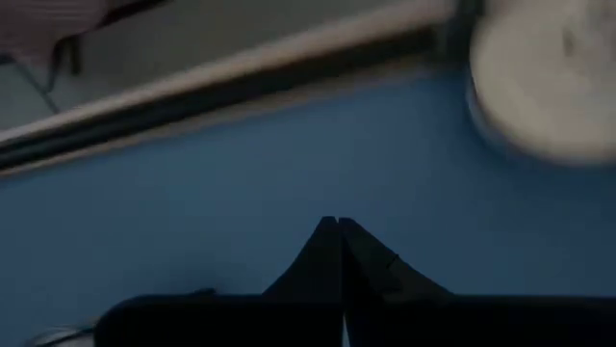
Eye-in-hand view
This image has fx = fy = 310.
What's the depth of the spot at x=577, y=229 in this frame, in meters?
The range from the camera to the spot at x=577, y=229 is 0.166 m.
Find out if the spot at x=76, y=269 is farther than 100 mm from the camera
yes
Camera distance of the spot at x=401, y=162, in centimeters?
Seen from the camera, the spot at x=401, y=162 lies at a depth of 19.5 cm.
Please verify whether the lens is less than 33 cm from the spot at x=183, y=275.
yes
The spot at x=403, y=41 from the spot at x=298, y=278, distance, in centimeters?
The estimated distance from the spot at x=298, y=278 to the spot at x=403, y=41 is 17.9 cm.
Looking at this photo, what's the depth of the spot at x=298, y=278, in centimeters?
The spot at x=298, y=278 is at a depth of 6.4 cm.
